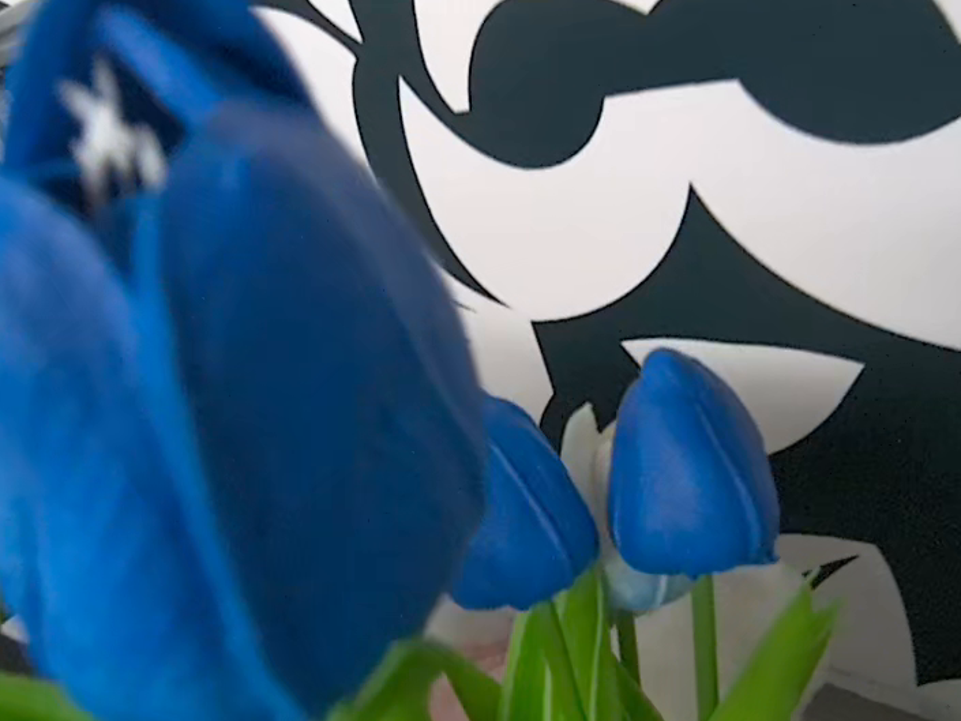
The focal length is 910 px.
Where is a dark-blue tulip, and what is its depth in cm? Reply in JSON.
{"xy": [690, 498], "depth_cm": 17.8}
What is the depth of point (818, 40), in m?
0.323
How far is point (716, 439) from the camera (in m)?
0.178
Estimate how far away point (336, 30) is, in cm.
47.3
